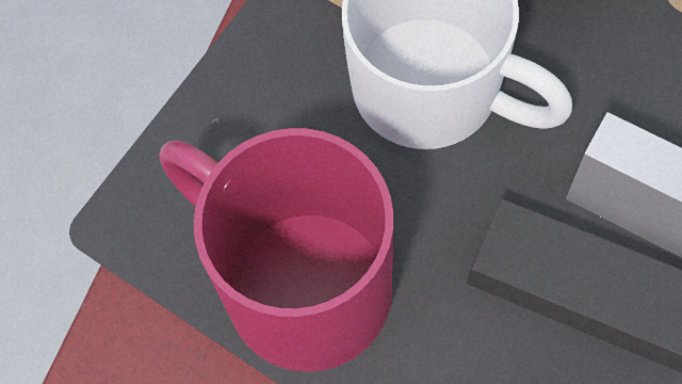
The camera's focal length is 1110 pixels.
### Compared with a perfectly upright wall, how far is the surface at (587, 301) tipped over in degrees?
90

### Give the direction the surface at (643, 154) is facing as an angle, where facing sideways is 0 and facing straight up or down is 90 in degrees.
90

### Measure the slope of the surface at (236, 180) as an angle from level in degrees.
90

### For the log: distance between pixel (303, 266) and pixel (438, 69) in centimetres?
11.8

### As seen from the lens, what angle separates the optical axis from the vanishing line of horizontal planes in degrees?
69

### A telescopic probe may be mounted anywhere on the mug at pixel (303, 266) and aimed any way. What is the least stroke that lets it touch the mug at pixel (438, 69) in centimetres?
4.2

